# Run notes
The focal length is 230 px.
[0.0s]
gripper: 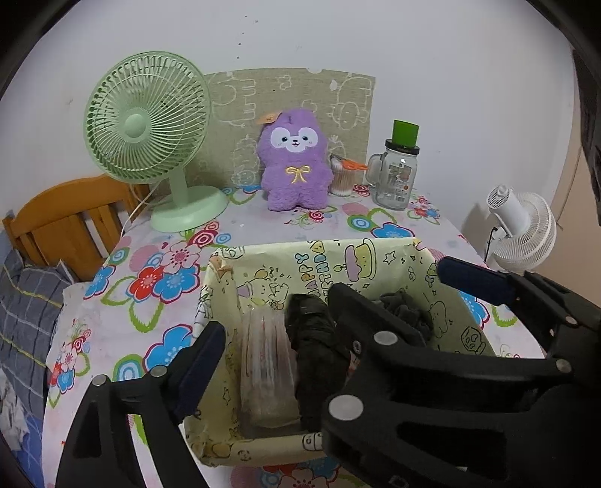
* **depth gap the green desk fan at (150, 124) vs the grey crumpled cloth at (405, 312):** 4.4 cm
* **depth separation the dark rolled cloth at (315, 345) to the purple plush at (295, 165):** 25.2 cm
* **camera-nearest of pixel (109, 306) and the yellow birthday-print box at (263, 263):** the yellow birthday-print box at (263, 263)
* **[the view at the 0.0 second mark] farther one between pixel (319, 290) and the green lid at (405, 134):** the green lid at (405, 134)
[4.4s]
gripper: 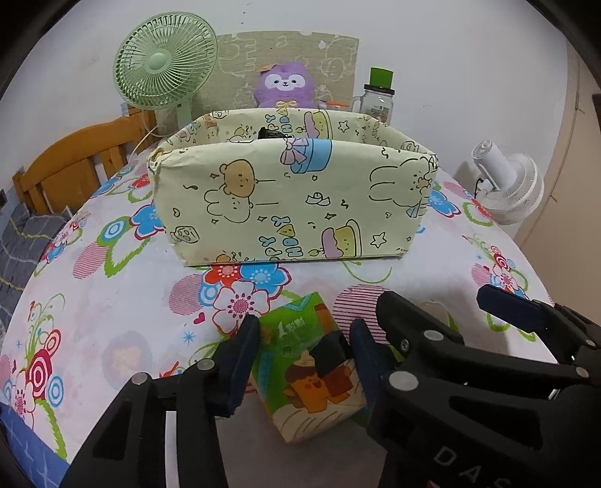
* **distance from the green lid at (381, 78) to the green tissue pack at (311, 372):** 54.9 cm
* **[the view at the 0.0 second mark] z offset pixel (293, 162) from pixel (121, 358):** 20.3 cm
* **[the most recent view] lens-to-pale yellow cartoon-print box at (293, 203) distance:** 14.0 cm
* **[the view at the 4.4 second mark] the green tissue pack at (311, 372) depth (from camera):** 10.3 cm
